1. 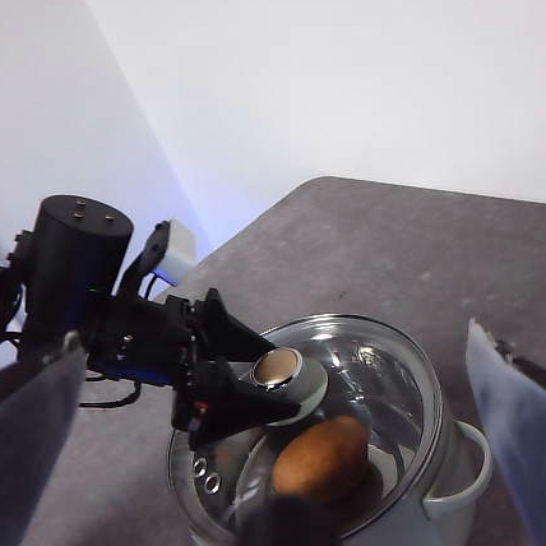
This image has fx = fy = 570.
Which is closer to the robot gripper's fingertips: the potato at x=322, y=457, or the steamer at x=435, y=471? the steamer
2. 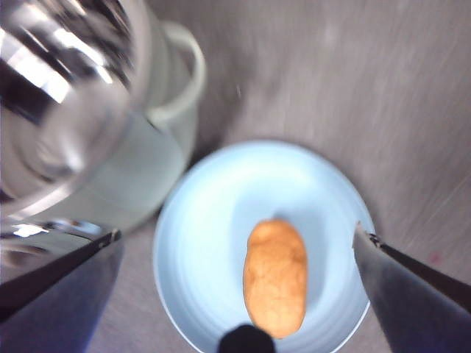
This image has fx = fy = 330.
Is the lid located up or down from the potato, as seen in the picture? up
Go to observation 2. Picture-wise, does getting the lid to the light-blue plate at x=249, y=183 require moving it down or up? down
